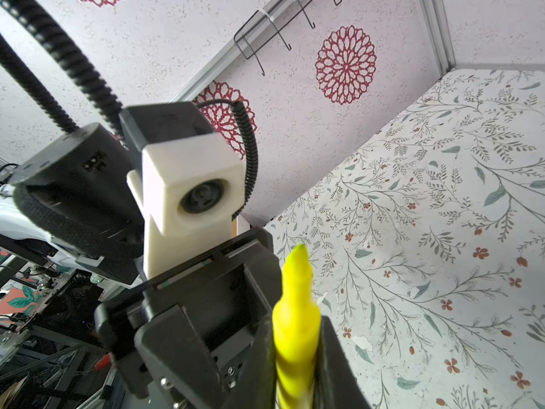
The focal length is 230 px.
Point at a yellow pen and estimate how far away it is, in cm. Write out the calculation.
Pixel: (295, 314)
Edge pixels: (273, 326), (320, 326)
Size in pixels = 320 − 273 = 47 px
Actual size ≈ 1.4 cm
Distance = focal length × actual size / size in pixels = 230 × 1.4 / 47 = 6.9 cm
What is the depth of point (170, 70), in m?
0.530
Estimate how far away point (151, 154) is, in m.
0.086
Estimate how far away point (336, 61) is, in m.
0.599
